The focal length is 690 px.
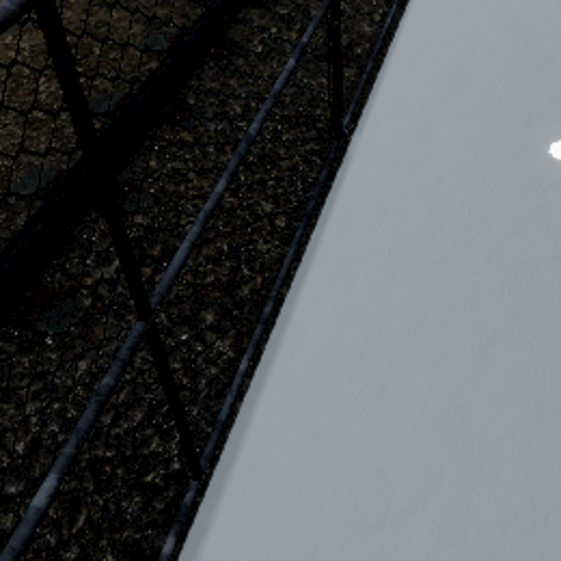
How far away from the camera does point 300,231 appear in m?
3.58

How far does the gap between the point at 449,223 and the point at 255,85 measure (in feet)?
5.26

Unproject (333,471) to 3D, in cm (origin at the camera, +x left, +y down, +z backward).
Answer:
(-23, 72, -289)

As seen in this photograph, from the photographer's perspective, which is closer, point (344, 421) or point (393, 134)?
point (344, 421)

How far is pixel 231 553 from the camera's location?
2.76 m

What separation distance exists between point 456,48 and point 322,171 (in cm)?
167

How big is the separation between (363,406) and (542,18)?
3564 millimetres

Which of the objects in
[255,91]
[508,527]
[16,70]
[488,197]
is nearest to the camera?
[508,527]

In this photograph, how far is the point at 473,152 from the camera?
12.9 feet

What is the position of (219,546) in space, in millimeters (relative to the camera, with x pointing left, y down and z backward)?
(196, 927, -2779)

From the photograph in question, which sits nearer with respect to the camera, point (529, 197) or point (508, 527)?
point (508, 527)

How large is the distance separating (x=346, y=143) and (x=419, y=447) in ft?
6.25

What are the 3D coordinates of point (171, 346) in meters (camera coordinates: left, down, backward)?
(0.46, 0.26, -3.24)

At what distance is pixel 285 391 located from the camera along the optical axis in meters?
3.13

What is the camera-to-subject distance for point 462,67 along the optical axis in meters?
4.50

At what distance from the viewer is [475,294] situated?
3329 millimetres

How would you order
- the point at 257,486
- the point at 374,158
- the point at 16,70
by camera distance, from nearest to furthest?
the point at 257,486 → the point at 374,158 → the point at 16,70

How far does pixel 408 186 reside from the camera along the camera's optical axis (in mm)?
3807

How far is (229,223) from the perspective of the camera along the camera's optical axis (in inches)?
144

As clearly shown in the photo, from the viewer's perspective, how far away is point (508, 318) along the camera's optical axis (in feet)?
10.7

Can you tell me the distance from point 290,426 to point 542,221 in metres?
1.76

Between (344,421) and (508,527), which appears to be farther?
(344,421)

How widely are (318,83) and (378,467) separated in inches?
100.0
